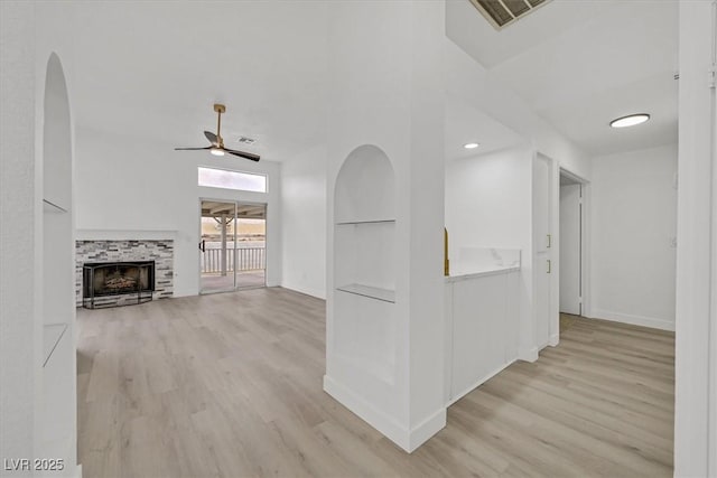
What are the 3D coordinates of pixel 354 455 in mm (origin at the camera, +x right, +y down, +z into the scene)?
(-21, 1184, 1599)

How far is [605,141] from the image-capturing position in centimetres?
403

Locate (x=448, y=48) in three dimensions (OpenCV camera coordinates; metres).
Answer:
(0.65, -1.37, 2.09)

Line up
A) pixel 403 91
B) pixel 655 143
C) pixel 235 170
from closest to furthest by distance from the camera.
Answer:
pixel 403 91, pixel 655 143, pixel 235 170

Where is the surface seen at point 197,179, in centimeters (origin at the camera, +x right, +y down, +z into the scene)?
(-340, -126, 618)

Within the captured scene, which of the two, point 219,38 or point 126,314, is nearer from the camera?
point 219,38

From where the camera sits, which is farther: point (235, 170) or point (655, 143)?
point (235, 170)

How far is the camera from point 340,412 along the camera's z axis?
1.99 m

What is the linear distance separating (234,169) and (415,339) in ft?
20.4

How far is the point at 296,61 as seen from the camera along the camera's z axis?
3.07 m

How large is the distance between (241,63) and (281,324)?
320 centimetres

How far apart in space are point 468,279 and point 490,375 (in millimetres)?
975

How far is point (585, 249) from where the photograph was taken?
4797 mm

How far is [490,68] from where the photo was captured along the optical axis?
8.14 ft

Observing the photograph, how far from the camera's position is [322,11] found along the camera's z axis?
2438 millimetres

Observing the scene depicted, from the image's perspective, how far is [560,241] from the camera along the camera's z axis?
5035mm

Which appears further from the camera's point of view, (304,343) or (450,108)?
(304,343)

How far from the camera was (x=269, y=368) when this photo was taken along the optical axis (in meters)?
2.66

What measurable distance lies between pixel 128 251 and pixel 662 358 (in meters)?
7.95

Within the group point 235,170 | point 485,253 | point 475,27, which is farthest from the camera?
point 235,170

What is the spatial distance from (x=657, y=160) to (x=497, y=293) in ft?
12.5

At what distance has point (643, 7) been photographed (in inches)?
72.2

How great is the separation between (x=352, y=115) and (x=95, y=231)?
5.58 meters
